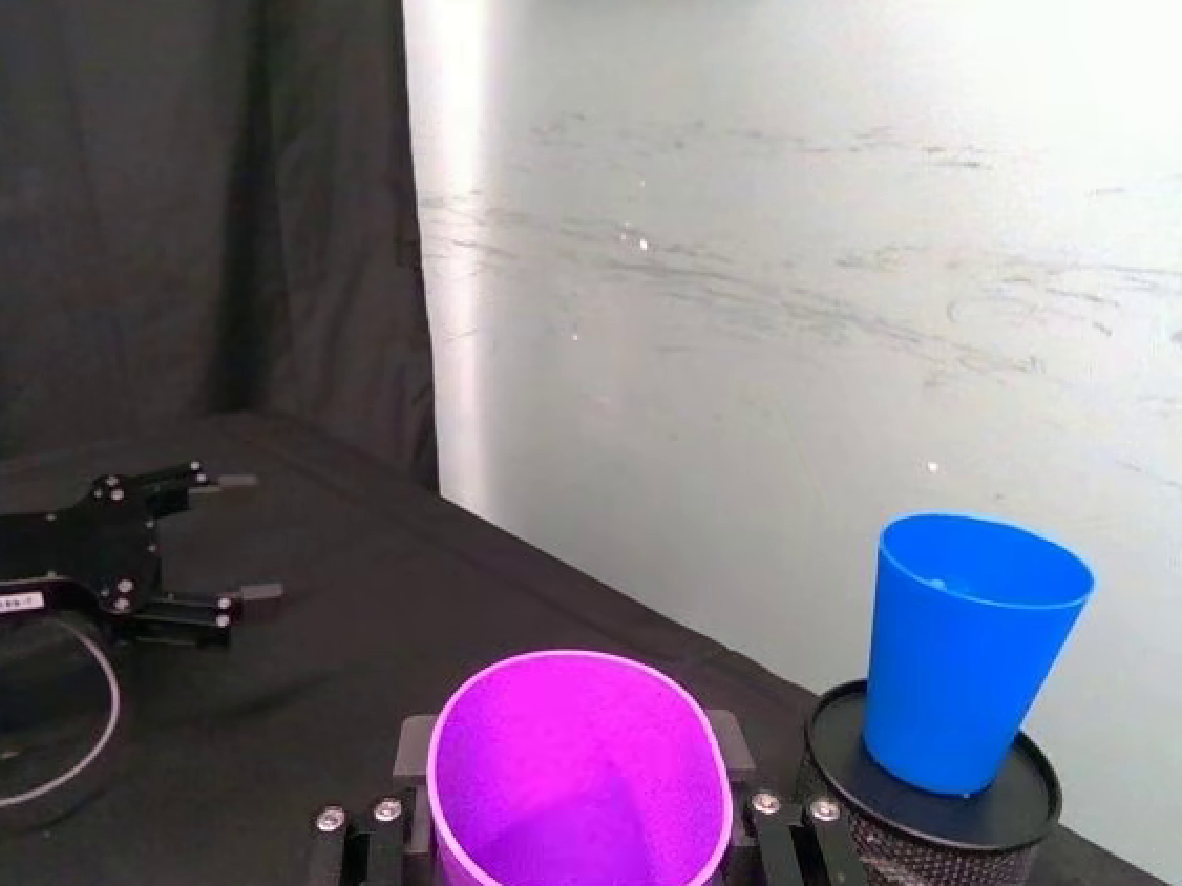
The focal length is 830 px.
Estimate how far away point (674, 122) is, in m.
0.771
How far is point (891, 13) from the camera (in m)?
0.614
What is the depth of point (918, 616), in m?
0.257
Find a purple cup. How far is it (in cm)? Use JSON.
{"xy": [582, 800], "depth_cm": 16.9}
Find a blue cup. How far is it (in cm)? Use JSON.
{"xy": [979, 601], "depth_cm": 24.2}
